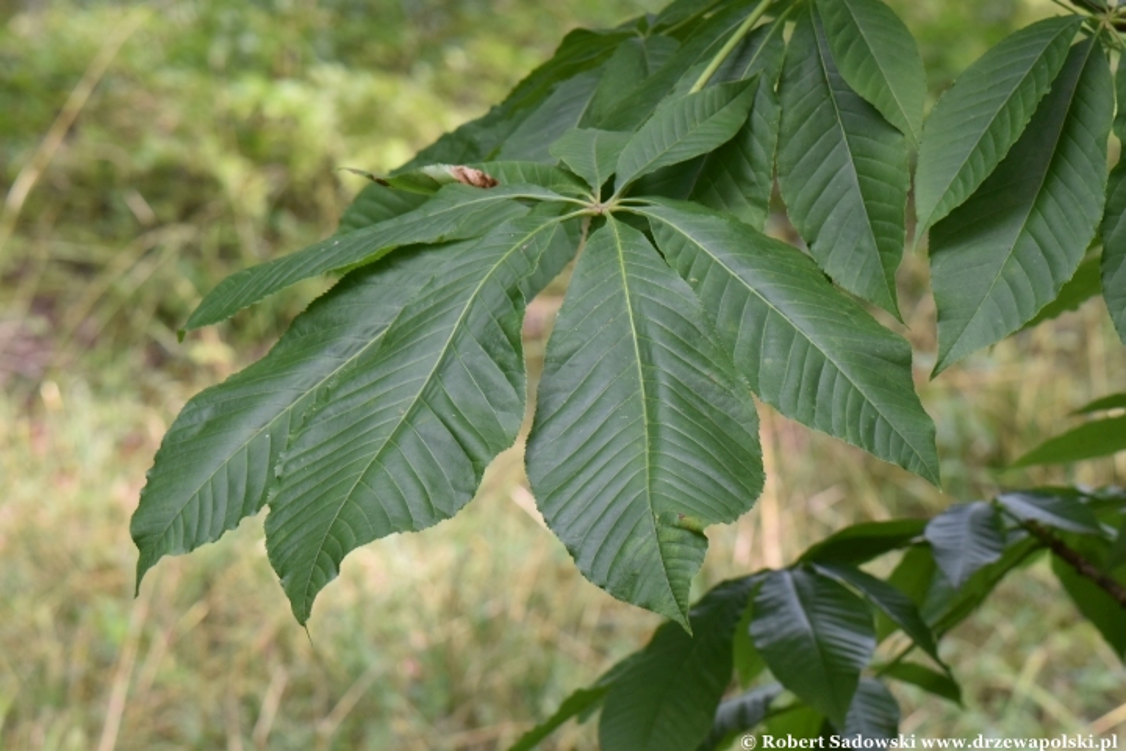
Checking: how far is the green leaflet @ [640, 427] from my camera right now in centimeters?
64.9 cm
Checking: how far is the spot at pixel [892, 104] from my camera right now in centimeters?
76.4 cm
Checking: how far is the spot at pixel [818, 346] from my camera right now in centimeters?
66.8 cm
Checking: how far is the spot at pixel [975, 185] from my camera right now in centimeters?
72.5 cm
